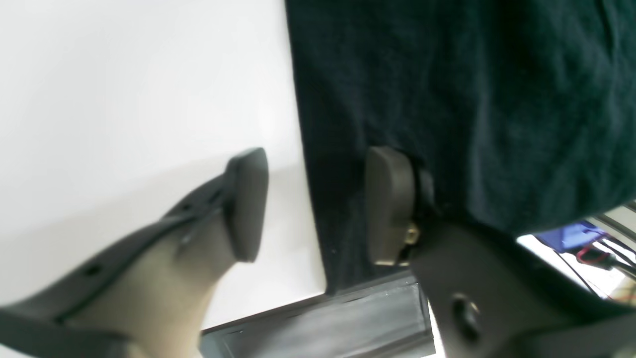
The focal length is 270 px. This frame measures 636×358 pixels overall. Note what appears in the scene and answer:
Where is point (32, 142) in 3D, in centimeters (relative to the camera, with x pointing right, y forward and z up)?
(-11.1, 10.1, 1.5)

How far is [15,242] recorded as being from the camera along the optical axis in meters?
0.11

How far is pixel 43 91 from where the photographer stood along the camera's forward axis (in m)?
0.09

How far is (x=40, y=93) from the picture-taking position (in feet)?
0.31

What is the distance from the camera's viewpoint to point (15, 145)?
0.10 meters

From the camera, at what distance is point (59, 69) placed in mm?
93

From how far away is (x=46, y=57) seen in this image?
0.296 feet

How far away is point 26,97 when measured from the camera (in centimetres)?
9.3

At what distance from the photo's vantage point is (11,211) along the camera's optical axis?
11.0 cm

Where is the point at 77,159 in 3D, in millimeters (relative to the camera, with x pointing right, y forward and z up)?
(-100, 108, 9)

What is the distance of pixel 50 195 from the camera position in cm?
11.1
